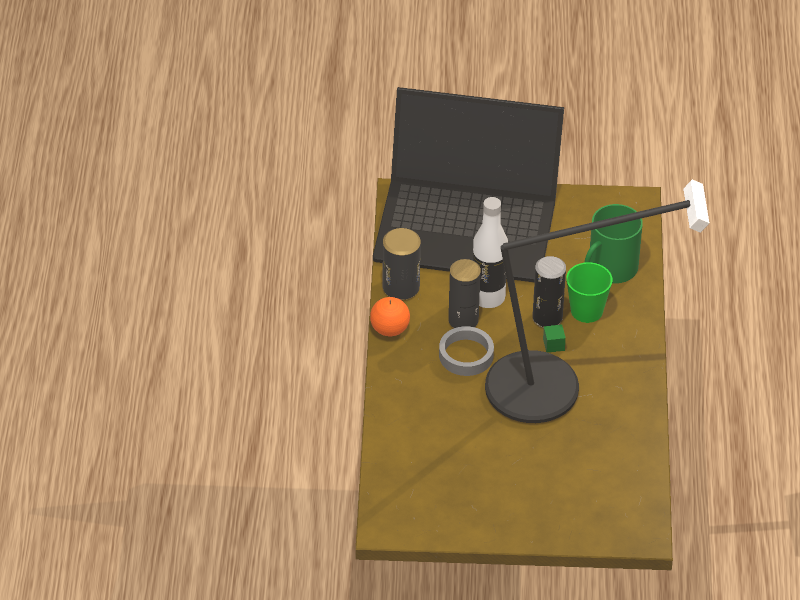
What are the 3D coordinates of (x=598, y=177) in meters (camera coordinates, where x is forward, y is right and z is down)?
(6.469, 0.423, -0.261)

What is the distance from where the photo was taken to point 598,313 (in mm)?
5330

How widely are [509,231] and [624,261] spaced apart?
9.17 inches

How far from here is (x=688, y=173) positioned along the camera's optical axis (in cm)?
648.0

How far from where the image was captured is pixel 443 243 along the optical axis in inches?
214.89

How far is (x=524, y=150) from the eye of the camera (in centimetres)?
549.7

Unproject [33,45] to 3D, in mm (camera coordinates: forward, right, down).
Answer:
(6742, -813, -565)

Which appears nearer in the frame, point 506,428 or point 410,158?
point 506,428

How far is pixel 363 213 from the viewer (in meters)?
6.39

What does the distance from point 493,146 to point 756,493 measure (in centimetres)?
91.2

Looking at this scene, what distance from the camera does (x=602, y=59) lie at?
22.071ft

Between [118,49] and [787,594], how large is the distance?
2031 millimetres

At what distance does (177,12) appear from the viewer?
682.3 centimetres

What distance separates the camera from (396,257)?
5.30 meters

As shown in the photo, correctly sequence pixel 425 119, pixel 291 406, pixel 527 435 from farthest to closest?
pixel 291 406
pixel 425 119
pixel 527 435

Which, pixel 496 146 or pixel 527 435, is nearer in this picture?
pixel 527 435

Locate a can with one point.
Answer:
[464,293]

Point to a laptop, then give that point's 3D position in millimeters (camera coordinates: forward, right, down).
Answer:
(469, 169), at (5532, 127, -238)

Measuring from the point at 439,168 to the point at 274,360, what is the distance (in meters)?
0.74
